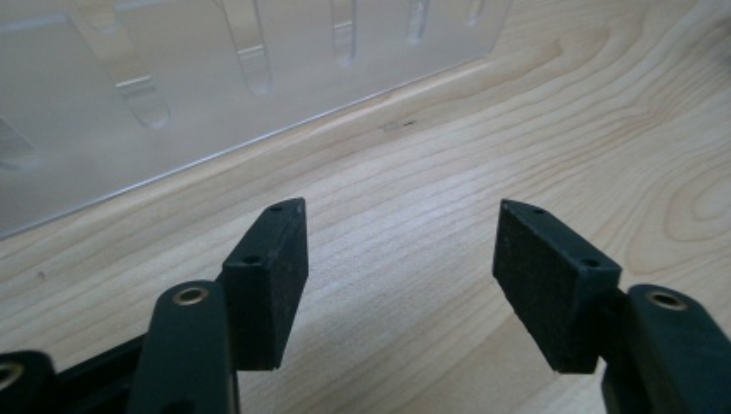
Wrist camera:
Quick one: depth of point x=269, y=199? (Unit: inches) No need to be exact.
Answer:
8 inches
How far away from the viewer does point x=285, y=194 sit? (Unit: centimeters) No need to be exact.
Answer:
20 centimeters
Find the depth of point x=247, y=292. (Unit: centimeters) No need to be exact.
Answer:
7 centimeters
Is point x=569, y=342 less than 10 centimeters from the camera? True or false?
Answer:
true
